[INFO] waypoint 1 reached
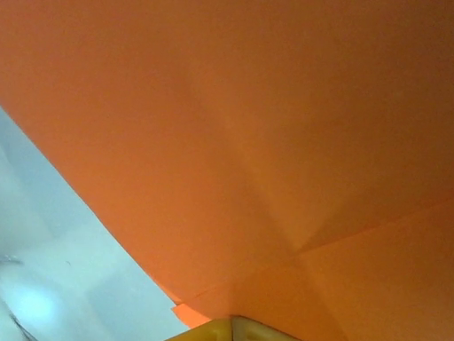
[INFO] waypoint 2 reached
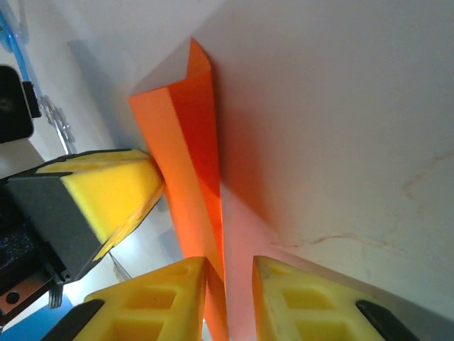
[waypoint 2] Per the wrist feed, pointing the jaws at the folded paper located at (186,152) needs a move up.
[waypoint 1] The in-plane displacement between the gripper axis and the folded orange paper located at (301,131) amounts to 1 centimetre to the right and 6 centimetres up.
